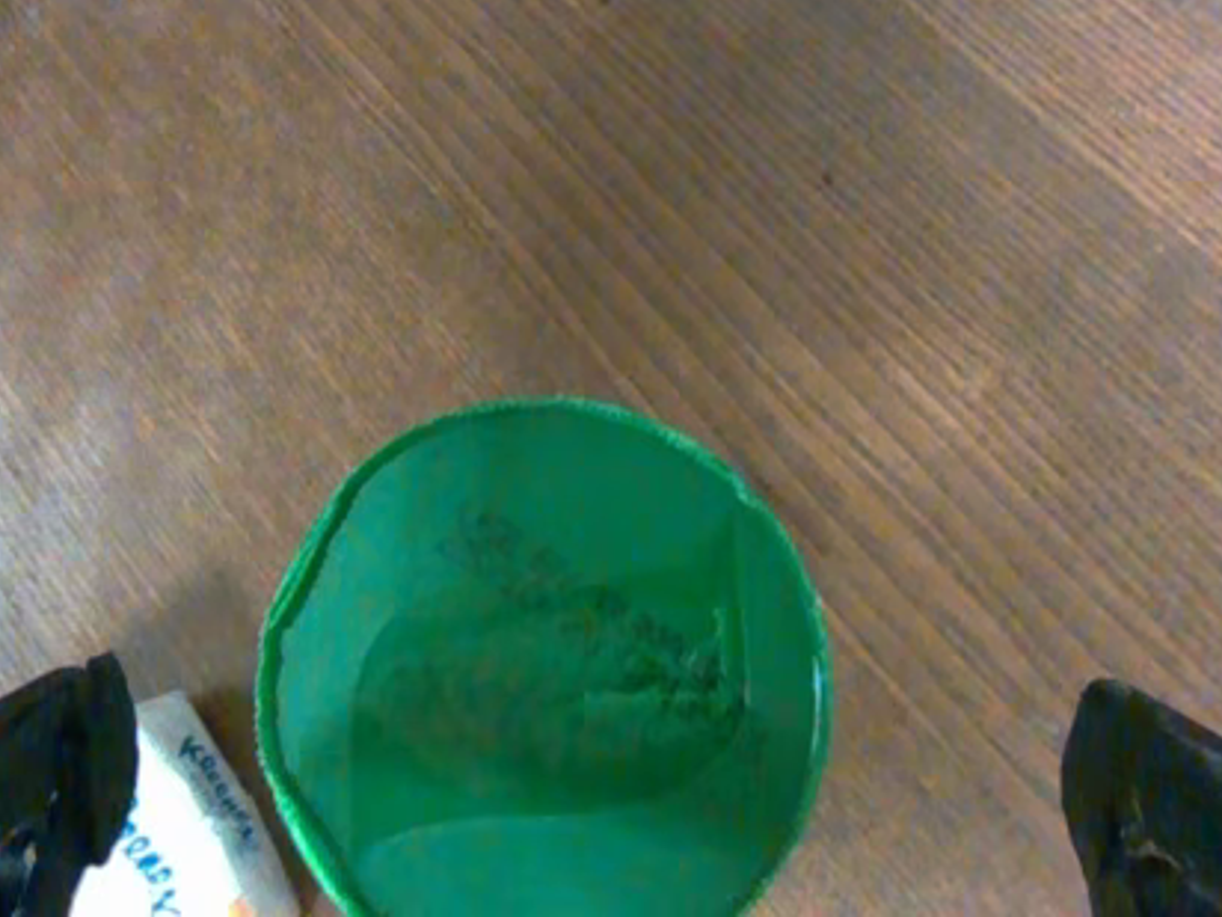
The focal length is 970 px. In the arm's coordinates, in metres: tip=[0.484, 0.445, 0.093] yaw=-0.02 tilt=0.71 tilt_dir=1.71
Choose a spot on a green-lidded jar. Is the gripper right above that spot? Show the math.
Green-lidded jar: pixel (538, 657)
Spot straight below the gripper: (588, 724)
Error right in the image ~ -0.006 m
Error up in the image ~ 0.007 m
Image right, in the arm's axes = (cos(yaw), sin(yaw)) = (cos(-0.02), sin(-0.02)) = (1.000, -0.020)
Image up, in the arm's axes = (-sin(yaw), cos(yaw)) = (0.020, 1.000)
Move = error right * image right + error up * image up = -0.006 * (1.000, -0.020) + 0.007 * (0.020, 1.000) = (-0.006, 0.007) m
New position = tip + move = (0.484, 0.445) + (-0.006, 0.007) = (0.478, 0.452) m
Distance to move = sqrt((-0.006)**2 + 0.007**2) = 0.009 m
Lined up (within 0.02 m)? 0.009 < 0.02, so yes
